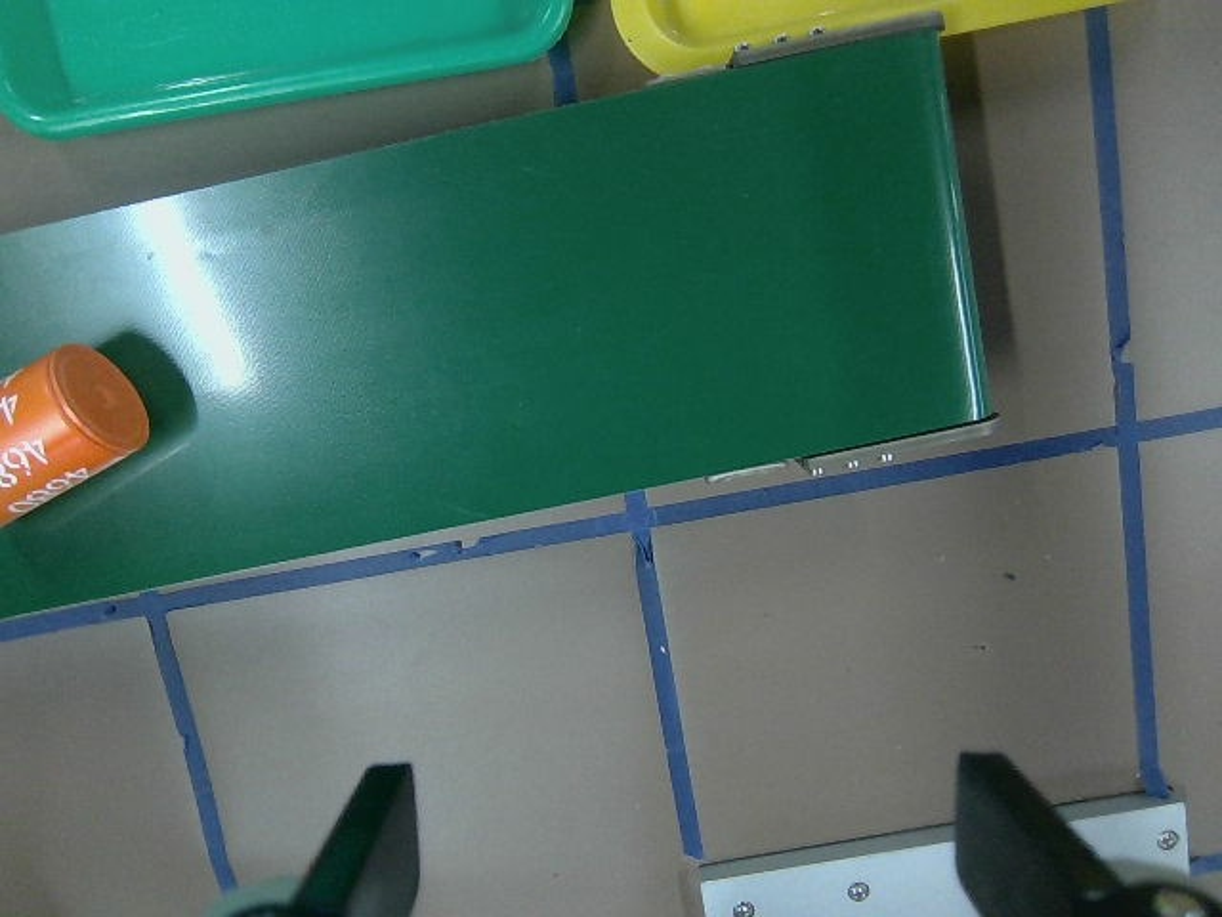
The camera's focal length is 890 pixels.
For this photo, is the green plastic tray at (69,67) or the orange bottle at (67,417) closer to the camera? the orange bottle
